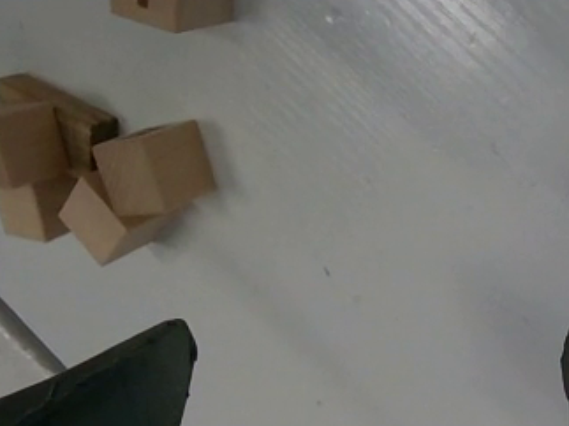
From this vantage point, how far off is point (83,55)? roughly 31.6 centimeters
From where the camera is, is point (515,268) the more distant one compared to point (80,389)? yes
Give an estimate of the distance between point (515,268) and point (55,104). roughly 20.6 centimeters
Point (25,115) — depth? roughly 30.8 centimeters
Tell me the distance between the camera and point (363,208). roughly 25.9 centimeters
Would you say point (55,104) or point (425,169) is farther from the camera? point (55,104)
Estimate, in the real 3D scene, the distance from point (25,115) to point (363,208). roughly 14.9 centimeters
